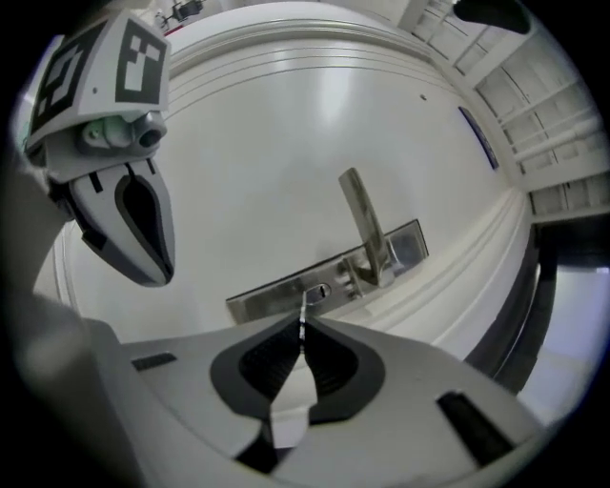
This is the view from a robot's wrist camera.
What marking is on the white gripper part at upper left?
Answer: It has black and white square fiducial-style markers.
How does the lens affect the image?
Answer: It gives a wide fisheye view with curved lines and dark corners.
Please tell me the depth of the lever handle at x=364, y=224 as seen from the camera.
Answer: About 13.8 cm.
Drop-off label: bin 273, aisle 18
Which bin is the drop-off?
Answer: Bin 273
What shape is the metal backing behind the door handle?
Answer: It is a long, narrow rectangle.
